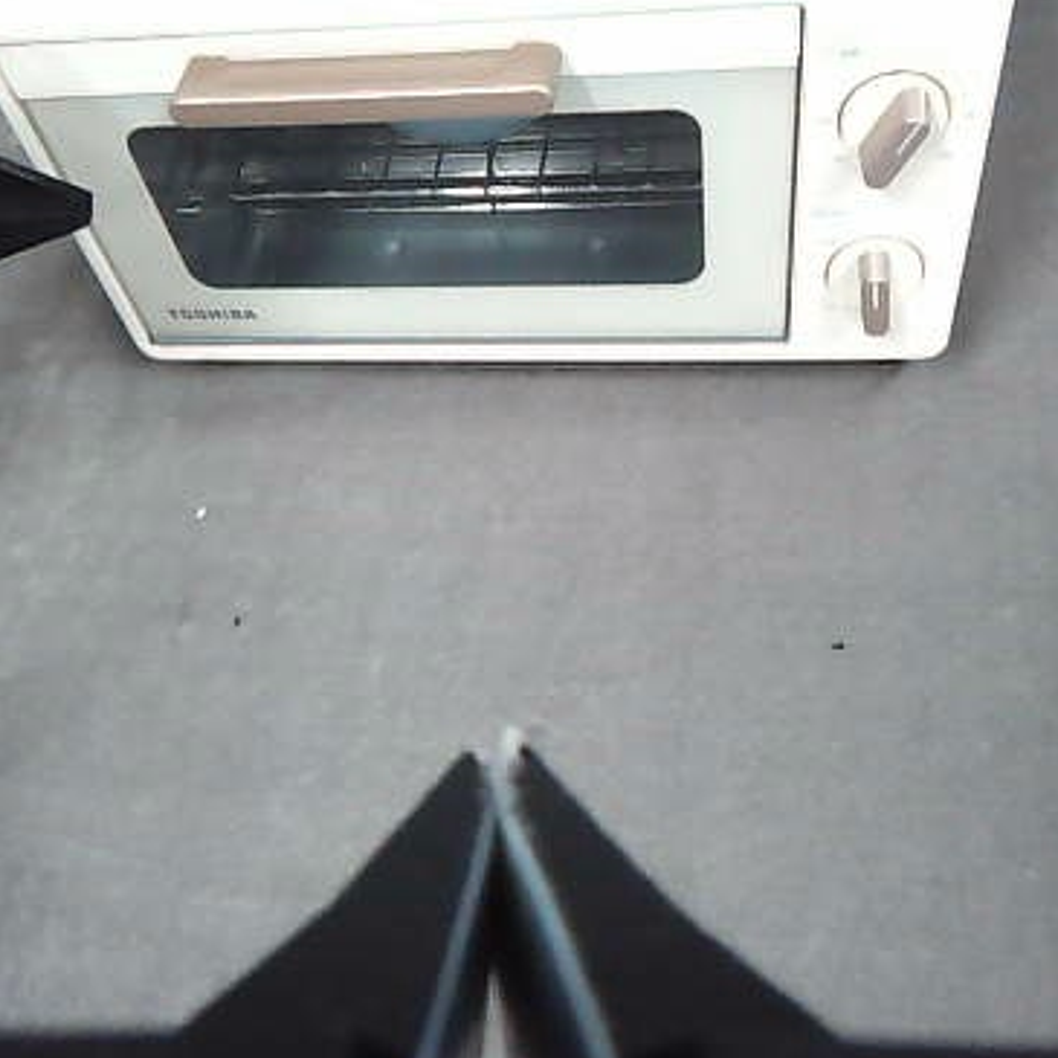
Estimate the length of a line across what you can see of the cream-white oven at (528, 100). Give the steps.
Physical size ≈ 35.4 cm
Opposite edges: (4, 104), (993, 98)
Apparent size = √((993 - 4)² + (104 - 98)²) = 989 px
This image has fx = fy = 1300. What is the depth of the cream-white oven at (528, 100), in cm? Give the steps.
Depth = focal length · physical size / apparent size = 1300 · 35.4 / 989 = 46.5 cm
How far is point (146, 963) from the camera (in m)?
0.475
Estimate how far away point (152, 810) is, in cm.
50.9
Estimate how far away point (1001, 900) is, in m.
0.454
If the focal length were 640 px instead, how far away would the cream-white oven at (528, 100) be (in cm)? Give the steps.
Depth = focal length · physical size / apparent size = 640 · 35.4 / 989 = 22.9 cm
